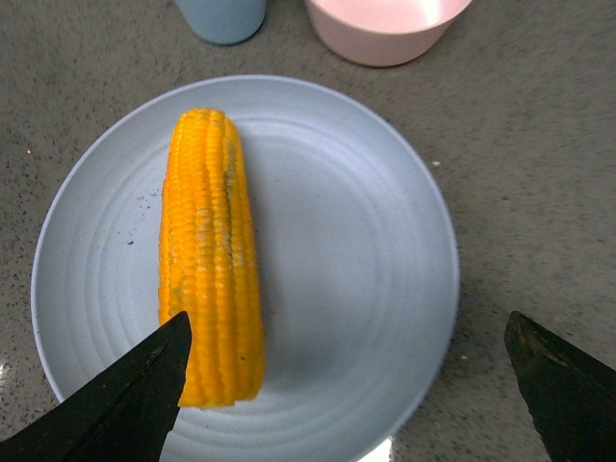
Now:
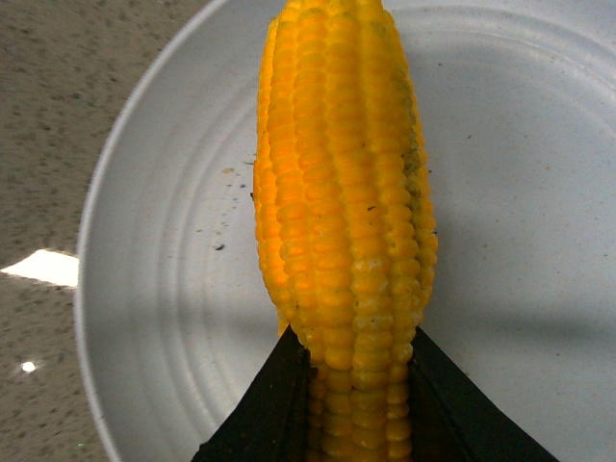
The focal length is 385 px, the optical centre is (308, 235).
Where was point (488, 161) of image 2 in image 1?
[288, 196]
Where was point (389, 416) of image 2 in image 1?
on the gripper
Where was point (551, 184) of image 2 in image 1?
[321, 207]
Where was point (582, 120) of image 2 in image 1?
[335, 175]
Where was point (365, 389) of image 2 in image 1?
on the gripper
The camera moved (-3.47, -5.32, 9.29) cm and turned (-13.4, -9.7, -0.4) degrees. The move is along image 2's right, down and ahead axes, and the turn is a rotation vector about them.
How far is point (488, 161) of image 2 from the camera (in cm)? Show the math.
In image 1: (288, 196)
Lens distortion: small
Corrected for the turn = (288, 196) rotated by (13.4, 9.7, 0.4) degrees = (355, 100)
Shift in x = 355 - 488 = -133 px
Pixels from centre = 355 - 308 = 47 px
Depth = (focal length * move right - pixels from centre * move ahead) / shift = (385 * (-3.47) - 47 * 9.29) / (-133) = (-1335.95 - 436.63) / (-133) = -1772.58 / (-133) = 13.3 cm
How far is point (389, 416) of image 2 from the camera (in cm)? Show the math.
In image 1: it moves with the camera, so can't triangulate
Depth by eye ~ 6.8 cm
